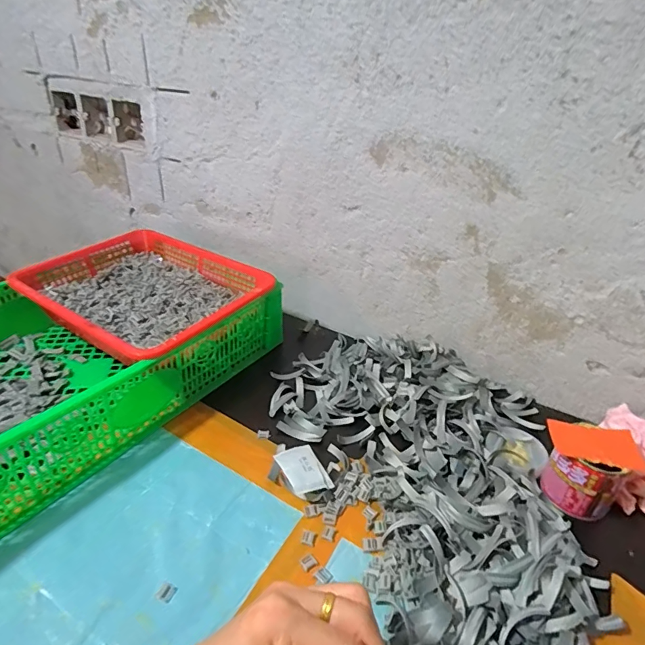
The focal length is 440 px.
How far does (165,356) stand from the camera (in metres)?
0.478

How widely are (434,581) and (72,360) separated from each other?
19.78 inches

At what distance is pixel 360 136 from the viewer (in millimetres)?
565

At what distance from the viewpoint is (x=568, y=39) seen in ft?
1.388

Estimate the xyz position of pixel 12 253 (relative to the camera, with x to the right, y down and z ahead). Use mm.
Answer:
(-770, -171, 1095)

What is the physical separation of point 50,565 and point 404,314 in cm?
49.1

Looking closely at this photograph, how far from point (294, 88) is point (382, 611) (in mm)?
592

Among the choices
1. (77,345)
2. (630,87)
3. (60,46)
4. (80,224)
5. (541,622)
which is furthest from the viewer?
(80,224)

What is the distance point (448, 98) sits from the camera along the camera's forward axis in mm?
496

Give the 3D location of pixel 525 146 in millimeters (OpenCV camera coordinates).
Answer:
(220, -191, 477)

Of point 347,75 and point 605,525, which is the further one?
point 347,75

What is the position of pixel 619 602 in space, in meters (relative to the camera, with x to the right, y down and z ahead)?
(0.252, 0.237, 0.373)

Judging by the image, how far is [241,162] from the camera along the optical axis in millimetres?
682

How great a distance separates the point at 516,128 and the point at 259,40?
35.3cm

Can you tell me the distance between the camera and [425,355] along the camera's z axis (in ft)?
1.916

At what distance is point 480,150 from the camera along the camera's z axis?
50.1 cm

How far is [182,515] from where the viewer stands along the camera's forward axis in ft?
1.361

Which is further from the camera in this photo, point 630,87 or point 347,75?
point 347,75

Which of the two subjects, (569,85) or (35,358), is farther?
(35,358)

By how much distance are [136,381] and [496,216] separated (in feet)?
1.472

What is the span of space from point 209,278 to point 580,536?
0.566 m

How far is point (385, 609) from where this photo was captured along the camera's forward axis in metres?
0.352

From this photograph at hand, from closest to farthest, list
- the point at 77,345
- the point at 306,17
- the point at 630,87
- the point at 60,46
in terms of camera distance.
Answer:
the point at 630,87
the point at 306,17
the point at 77,345
the point at 60,46
